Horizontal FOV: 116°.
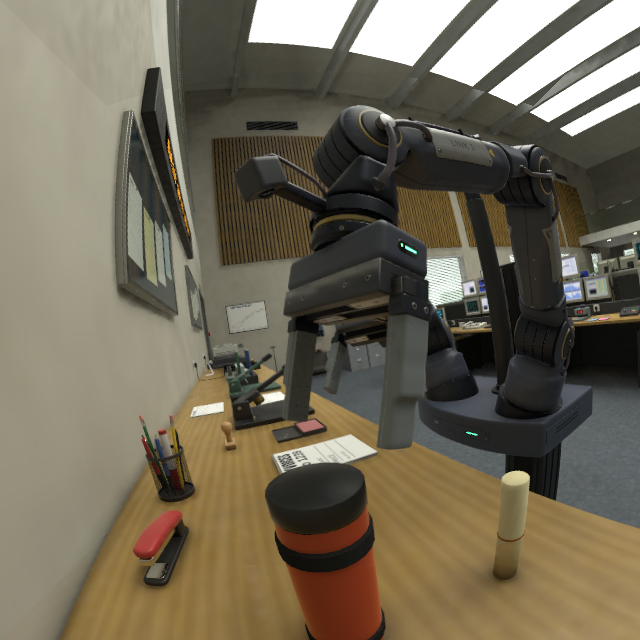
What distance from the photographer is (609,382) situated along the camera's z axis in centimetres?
245.4

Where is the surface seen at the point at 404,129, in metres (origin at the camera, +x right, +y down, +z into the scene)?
(0.075, -0.169, 0.239)

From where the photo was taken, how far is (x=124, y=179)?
767 mm

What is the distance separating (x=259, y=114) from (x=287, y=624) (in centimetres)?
988.3

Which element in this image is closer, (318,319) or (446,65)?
(318,319)

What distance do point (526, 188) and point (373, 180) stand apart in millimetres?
301

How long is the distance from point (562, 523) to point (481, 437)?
36.2cm

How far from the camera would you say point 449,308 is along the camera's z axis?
611.4 cm

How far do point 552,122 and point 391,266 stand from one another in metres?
16.845

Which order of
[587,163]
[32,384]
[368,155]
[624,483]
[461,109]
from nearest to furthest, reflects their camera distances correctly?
[368,155] → [32,384] → [624,483] → [461,109] → [587,163]

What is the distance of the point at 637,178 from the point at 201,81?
23.262m

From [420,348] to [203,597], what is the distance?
0.377 meters

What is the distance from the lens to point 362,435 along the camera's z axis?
774 millimetres

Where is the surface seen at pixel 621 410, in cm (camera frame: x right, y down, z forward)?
(263.8, 79.2, 179.0)

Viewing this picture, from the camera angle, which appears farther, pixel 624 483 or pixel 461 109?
pixel 461 109

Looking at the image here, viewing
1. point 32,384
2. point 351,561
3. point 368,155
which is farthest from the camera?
point 32,384

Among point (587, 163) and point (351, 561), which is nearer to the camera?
point (351, 561)

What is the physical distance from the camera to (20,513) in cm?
18.7

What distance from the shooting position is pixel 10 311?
264 millimetres

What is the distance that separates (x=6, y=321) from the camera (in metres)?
0.253

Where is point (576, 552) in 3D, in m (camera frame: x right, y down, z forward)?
(0.284, 0.257, 0.198)

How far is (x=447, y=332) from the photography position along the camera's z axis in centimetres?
86.5

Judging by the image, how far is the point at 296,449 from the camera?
0.727 m
